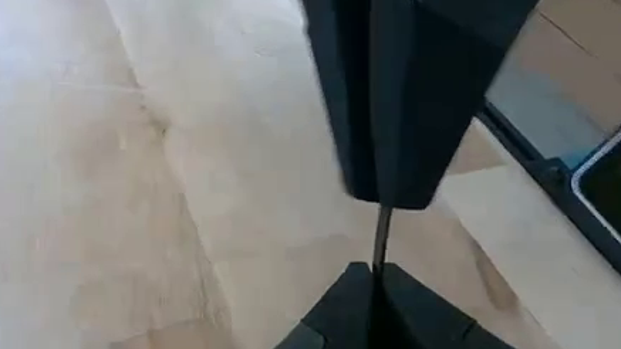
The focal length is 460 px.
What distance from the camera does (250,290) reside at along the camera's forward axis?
120 mm

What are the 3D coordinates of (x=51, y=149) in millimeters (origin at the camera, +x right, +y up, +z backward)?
(-73, 7, -132)

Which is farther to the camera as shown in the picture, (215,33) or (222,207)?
(215,33)

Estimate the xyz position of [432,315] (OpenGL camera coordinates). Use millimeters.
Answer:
(20, -23, -73)

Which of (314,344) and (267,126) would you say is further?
(267,126)

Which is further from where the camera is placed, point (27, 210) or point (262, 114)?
point (262, 114)

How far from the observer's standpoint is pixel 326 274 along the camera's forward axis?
0.429ft

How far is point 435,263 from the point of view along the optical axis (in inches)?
5.74

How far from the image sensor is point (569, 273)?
16.1 centimetres

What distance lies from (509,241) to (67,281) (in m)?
0.141

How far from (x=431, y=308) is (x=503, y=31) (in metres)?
0.045

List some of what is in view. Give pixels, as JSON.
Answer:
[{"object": "ziptie", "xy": [381, 233]}]

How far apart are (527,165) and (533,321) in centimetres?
7.8

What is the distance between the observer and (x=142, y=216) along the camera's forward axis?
12.6 cm

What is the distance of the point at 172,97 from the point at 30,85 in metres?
0.042

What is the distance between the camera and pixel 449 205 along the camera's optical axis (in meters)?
0.167

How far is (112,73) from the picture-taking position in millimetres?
161

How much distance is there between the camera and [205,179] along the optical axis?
141 millimetres
